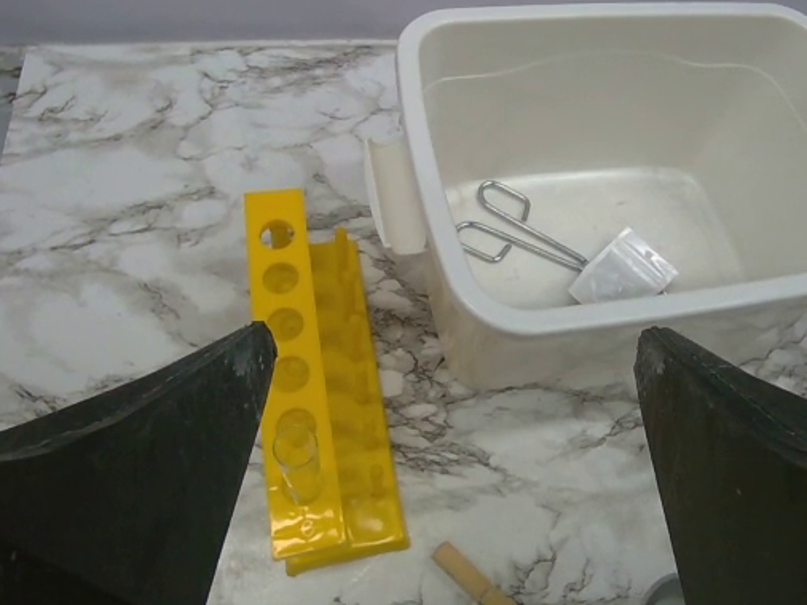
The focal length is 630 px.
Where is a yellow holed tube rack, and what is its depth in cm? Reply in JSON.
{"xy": [330, 479], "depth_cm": 34.3}
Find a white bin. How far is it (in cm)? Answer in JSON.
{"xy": [713, 128], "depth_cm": 55.5}
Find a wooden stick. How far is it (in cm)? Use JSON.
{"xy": [448, 556], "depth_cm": 40.2}
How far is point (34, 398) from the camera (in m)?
0.419
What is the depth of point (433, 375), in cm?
47.5
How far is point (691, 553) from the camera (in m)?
0.111
